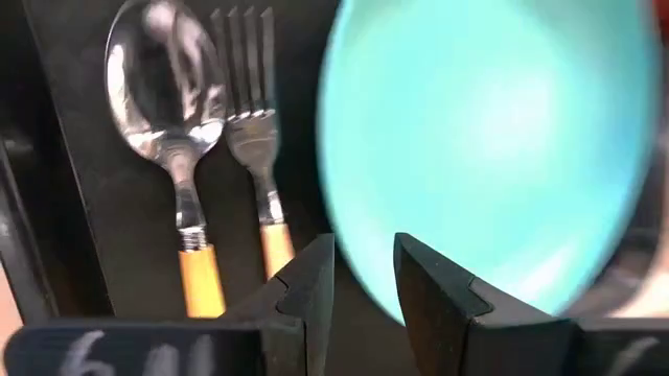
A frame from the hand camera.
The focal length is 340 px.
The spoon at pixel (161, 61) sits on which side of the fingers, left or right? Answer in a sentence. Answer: With respect to the fingers, the spoon at pixel (161, 61) is located on the left.
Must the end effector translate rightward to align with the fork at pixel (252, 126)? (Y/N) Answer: N
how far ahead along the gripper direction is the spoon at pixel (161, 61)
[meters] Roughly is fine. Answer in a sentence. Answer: The fingertips would draw level with the spoon at pixel (161, 61) after a forward move of 0.05 meters.
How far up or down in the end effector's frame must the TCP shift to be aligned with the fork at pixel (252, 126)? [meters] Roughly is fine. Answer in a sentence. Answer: The up/down move of the end effector in its own frame that lines it up with the fork at pixel (252, 126) is 0.03 meters up.
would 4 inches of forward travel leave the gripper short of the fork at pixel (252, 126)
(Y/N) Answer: N
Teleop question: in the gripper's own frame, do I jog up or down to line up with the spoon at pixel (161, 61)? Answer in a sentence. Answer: For pointing at the spoon at pixel (161, 61), the required vertical shift in gripper coordinates is up.
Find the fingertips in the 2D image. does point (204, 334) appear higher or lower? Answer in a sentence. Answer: In the 2D image, point (204, 334) appears lower than the fingertips.
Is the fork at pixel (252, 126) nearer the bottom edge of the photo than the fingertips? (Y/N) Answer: N.
